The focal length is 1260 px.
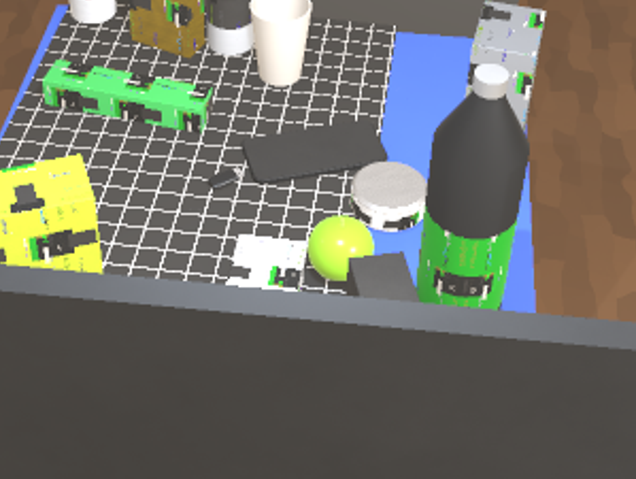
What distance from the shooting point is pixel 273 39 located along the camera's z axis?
150.3 cm

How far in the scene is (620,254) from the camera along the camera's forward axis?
7.521 feet

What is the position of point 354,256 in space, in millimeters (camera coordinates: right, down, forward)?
(37, 17, 1289)

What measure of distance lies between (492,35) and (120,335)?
2.489ft

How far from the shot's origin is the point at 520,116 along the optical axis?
1.391m

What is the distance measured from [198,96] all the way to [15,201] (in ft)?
1.485

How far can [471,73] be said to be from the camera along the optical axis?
1.368 meters

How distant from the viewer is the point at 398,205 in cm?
136.4

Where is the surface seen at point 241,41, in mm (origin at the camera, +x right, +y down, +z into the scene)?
(-98, -252, 1595)

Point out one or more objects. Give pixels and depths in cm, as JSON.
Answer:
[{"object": "box", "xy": [128, 96], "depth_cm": 148.1}, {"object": "cup", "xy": [279, 37], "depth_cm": 149.9}]

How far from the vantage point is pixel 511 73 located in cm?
135.4

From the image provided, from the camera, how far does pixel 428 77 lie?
1.585m

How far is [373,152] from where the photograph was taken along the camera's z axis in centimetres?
146.6
